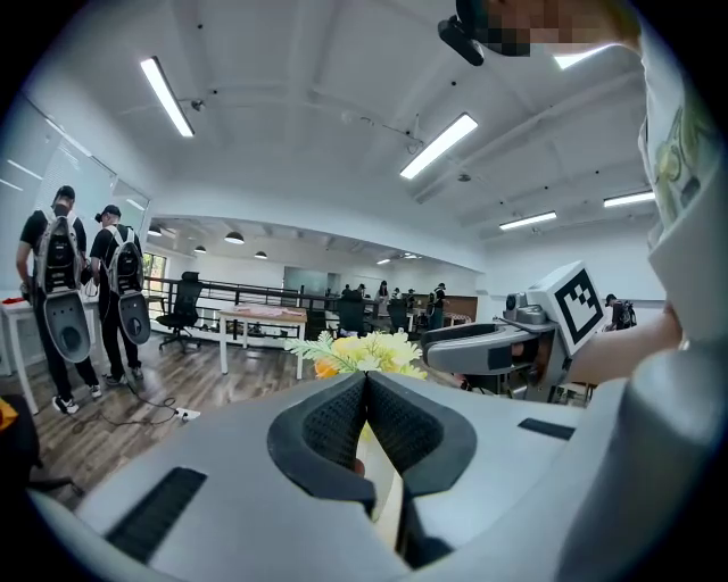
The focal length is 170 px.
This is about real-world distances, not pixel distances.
From pixel (515, 209) to pixel (299, 376) it is 5.71 m.
Pixel (515, 209) sits deeper in the scene than pixel (299, 376), by 1.30 m.
For pixel (356, 184) versus pixel (427, 283), the deeper object is pixel (427, 283).
Along the camera's viewing axis, pixel (495, 289) is 4.69 m out.
Measured point to point, pixel (486, 182) and pixel (495, 289) are 3.31 m apart.
Pixel (356, 184) and pixel (288, 205) sit about 1.54 m from each other.
Pixel (288, 205) appears at a camera distance of 2.97 m.
